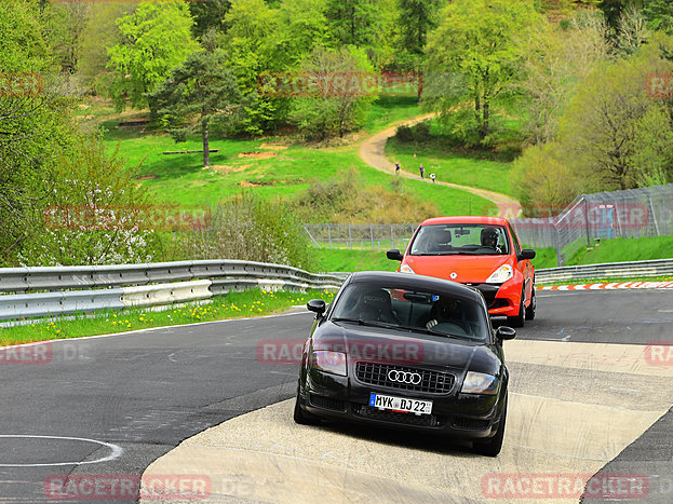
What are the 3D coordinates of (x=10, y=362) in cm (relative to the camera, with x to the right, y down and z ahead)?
(-383, 129, 1186)

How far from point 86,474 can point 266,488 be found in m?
1.13

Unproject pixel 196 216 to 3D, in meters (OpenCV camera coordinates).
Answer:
(-4.75, -1.21, 33.92)

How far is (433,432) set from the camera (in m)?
8.15

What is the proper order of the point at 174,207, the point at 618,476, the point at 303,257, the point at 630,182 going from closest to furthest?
the point at 618,476 < the point at 174,207 < the point at 303,257 < the point at 630,182

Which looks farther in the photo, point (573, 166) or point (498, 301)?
point (573, 166)

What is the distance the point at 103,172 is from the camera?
2874cm

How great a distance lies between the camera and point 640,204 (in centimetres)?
4636

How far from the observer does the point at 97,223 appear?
26.8 m

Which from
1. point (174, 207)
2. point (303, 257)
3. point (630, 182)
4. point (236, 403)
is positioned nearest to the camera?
point (236, 403)

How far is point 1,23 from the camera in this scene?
110ft

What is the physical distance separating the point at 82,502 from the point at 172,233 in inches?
1004

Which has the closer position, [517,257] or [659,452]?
[659,452]

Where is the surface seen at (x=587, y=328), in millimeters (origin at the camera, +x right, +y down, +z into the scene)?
(4499, 1377, 17817)

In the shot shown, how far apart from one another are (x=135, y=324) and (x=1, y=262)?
1147 centimetres

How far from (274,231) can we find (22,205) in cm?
972

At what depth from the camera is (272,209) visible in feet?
118

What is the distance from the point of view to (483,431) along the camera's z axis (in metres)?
8.13

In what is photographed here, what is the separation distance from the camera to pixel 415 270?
1677 cm

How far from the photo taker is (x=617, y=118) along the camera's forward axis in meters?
59.4

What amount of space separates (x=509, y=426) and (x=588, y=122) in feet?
175

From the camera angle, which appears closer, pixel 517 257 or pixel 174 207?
pixel 517 257

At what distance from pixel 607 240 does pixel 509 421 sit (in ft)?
140
